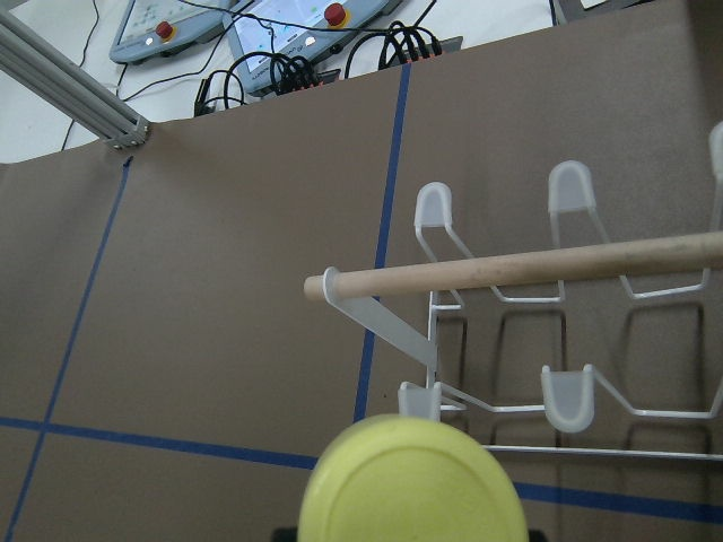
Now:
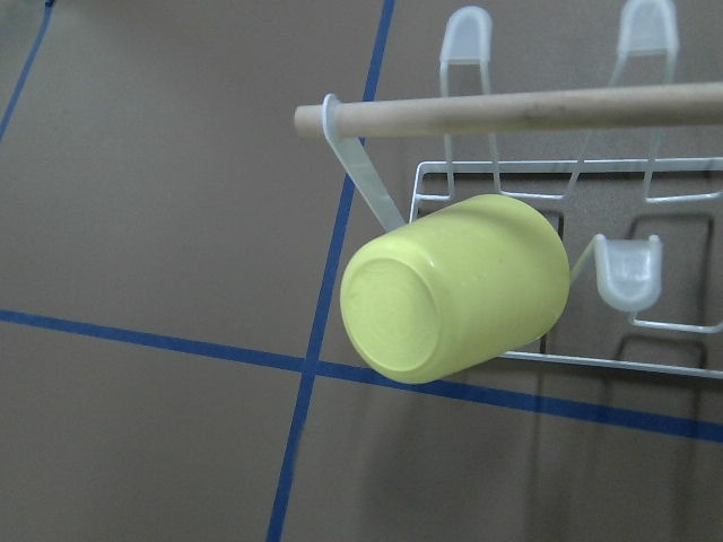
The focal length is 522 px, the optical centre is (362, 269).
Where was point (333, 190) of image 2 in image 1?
hidden
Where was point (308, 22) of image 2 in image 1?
[332, 159]
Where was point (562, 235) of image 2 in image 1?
[564, 334]
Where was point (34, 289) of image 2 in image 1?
[123, 410]
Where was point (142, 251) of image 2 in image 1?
[208, 371]
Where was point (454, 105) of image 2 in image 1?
[419, 272]
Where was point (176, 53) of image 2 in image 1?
[227, 196]
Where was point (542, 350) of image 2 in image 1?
[558, 443]
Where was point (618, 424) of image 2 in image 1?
[634, 511]
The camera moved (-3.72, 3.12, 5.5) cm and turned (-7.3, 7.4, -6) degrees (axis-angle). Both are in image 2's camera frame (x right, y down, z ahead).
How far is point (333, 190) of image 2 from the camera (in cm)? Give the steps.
Match in image 1: hidden, so can't triangulate
Depth ~ 40.0 cm
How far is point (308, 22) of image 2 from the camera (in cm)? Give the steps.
Match in image 1: (332, 159)
Lens distortion: small
With the camera's turn undone = (332, 159) rotated by (7.3, -7.4, 6) degrees = (277, 79)
Disparity in y = 79 - 22 = 57 px
Pixels from centre = 79 - 269 = -190 px
Depth = (focal length * move down - pixels from centre * move ahead) / disparity = (522 * 3.12 - (-190) * 5.5) / 57 = (1628.64 - (-1045)) / 57 = 2673.64 / 57 = 46.9 cm
